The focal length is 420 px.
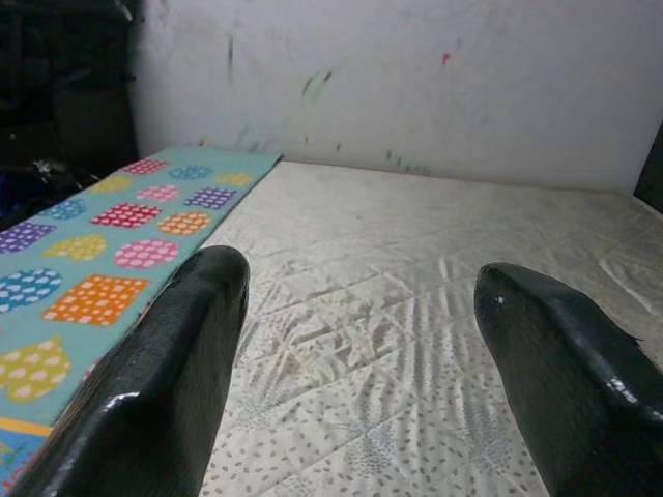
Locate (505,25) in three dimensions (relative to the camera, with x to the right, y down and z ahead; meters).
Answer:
(0.498, -0.666, 1.230)

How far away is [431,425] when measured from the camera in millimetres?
540

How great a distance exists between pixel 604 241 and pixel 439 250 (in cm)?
44.8

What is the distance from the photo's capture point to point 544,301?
7.6cm

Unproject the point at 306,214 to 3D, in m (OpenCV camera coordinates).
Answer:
(-0.078, -0.091, 1.082)

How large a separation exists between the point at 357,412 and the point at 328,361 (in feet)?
0.325

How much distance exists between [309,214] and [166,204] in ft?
1.203

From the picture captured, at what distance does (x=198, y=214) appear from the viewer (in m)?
1.033

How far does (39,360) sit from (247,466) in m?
0.356

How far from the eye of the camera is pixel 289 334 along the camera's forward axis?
681mm

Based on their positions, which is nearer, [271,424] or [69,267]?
[271,424]

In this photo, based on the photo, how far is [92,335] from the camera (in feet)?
2.130

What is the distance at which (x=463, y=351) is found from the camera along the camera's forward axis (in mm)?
667

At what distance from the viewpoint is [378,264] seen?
2.914ft

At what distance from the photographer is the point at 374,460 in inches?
19.39

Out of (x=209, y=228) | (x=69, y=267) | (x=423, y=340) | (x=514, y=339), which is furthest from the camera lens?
(x=209, y=228)

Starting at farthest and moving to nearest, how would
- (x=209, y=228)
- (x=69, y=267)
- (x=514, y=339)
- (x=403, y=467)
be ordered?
(x=209, y=228) → (x=69, y=267) → (x=403, y=467) → (x=514, y=339)

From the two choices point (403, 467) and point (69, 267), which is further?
point (69, 267)

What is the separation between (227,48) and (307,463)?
129.9 centimetres

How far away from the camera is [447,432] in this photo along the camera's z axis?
53.2cm

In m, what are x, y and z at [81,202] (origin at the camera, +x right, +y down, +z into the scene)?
(-0.640, -0.121, 1.046)

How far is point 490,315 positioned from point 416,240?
0.907 metres

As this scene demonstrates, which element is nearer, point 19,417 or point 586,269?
point 19,417
